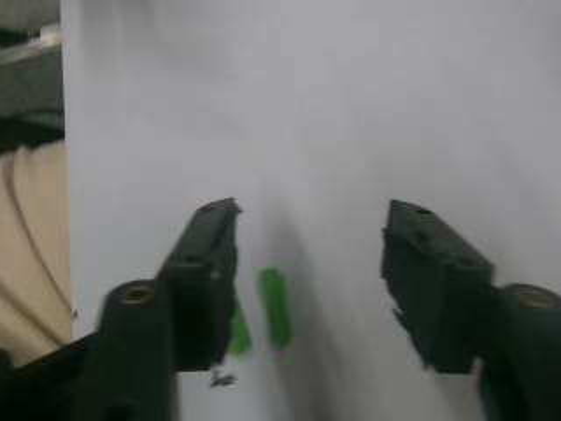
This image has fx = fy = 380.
- Tell me the distance from the viewpoint to point (216, 267). Answer in inches. Roughly is fine.
= 3
- Where along the depth axis is point (255, 318), counting from the camera? Answer in inches. Roughly is fine.
= 5
- So is point (458, 242) further from the camera than 4 in, would you say? True or false?
= False.
- Is point (286, 65) more than 10 in from where the picture was taken? True or false?
= False.
- What's the range from the camera to point (397, 139)? Answer in inches. Roughly is fine.
= 6
